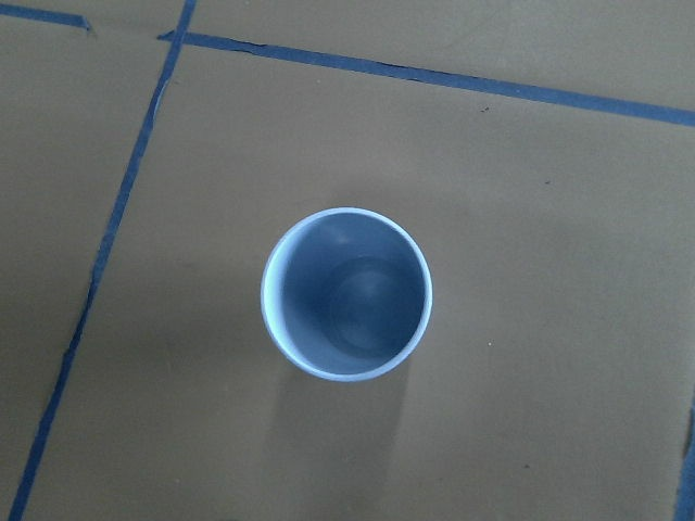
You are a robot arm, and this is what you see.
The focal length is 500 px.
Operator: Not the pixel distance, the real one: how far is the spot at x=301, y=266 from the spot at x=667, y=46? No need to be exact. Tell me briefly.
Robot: I'd say 283 mm.
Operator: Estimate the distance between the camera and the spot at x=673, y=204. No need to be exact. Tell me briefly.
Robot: Estimated at 310 mm.
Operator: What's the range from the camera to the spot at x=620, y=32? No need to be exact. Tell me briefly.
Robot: Its depth is about 335 mm.
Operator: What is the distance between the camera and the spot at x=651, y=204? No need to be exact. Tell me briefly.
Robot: Close to 313 mm.
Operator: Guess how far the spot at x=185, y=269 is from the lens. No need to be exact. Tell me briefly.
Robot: Estimated at 355 mm.
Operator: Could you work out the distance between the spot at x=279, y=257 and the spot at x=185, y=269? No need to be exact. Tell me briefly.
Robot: Somewhere around 144 mm.
